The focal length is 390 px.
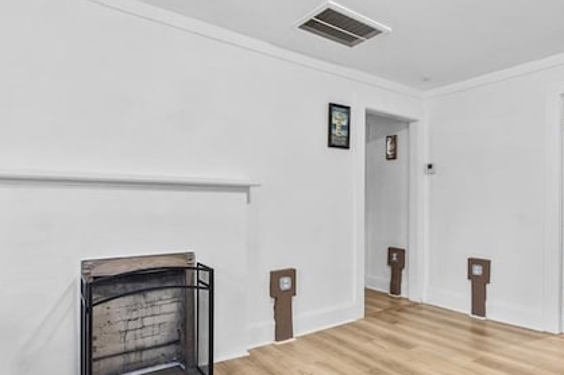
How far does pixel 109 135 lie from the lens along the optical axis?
2.55 m

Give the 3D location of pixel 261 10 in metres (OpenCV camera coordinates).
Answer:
(-0.11, -1.15, 2.65)

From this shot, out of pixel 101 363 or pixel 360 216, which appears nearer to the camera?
pixel 101 363

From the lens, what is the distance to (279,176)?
3.19 meters

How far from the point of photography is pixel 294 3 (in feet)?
8.31

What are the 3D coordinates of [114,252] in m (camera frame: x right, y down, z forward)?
(-0.96, 0.39, 2.44)

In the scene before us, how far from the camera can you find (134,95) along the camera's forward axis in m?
2.63

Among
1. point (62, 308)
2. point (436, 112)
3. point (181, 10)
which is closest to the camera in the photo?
point (62, 308)

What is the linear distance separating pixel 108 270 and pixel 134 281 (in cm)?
18

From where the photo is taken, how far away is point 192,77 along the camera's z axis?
9.29ft

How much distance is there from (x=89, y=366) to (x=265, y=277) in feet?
4.32

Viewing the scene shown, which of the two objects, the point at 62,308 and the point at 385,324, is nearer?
the point at 62,308

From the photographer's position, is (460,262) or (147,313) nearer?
(147,313)

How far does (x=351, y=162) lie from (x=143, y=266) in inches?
77.4

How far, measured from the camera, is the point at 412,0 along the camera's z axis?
7.87 feet

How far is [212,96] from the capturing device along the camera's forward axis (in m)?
2.91

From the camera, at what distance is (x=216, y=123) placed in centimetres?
292

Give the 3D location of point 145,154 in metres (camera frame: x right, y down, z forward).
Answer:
(-0.85, -0.20, 2.66)

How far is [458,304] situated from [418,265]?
576 millimetres

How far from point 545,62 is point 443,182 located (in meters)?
1.44

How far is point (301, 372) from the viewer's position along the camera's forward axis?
2486 millimetres

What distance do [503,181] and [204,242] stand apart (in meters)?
2.72

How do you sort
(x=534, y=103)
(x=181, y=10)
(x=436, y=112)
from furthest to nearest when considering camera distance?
1. (x=436, y=112)
2. (x=534, y=103)
3. (x=181, y=10)
